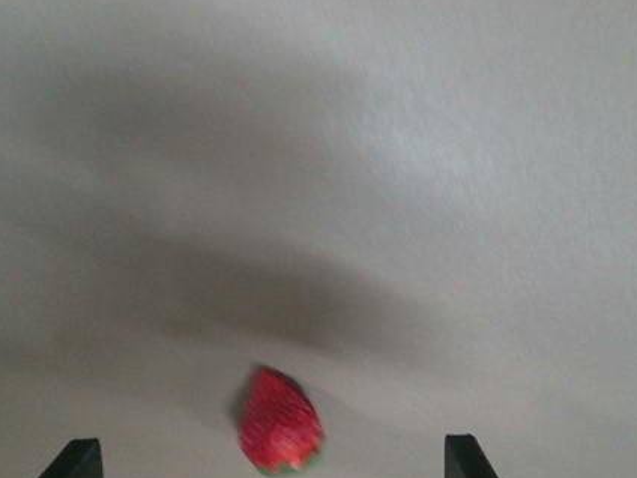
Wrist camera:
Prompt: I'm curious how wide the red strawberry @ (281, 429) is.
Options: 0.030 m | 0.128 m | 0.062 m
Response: 0.030 m

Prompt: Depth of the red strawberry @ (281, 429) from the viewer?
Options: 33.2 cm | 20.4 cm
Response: 20.4 cm

